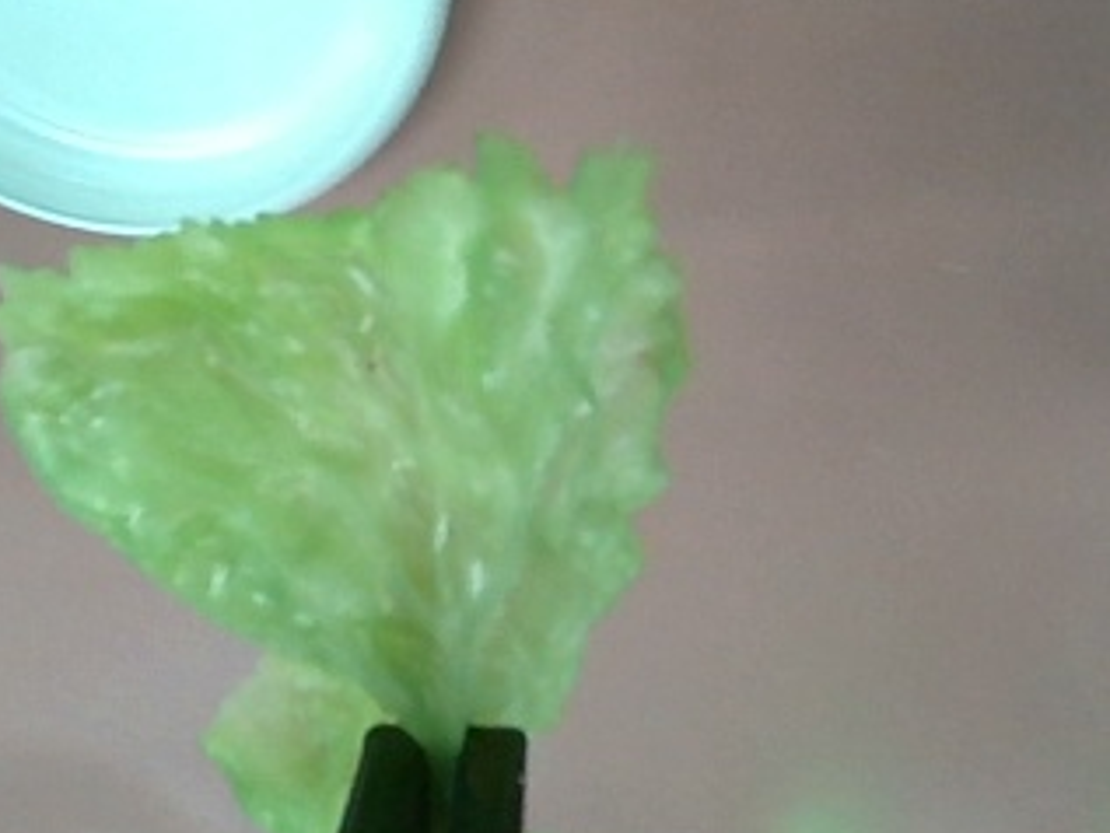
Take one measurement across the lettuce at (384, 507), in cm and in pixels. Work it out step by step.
Real size ≈ 6.2 cm
Edges: (305, 214), (450, 751)
Size in pixels = sqrt((450 - 305)^2 + (751 - 214)^2) = 556 px
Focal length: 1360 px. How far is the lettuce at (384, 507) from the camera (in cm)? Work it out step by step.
Depth = focal length * real size / size in pixels = 1360 * 6.2 / 556 = 15.2 cm
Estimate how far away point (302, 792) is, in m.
0.16
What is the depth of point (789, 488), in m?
0.52
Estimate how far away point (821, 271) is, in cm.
46.4
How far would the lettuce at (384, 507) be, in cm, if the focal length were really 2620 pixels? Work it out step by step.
Depth = focal length * real size / size in pixels = 2620 * 6.2 / 556 = 29.2 cm
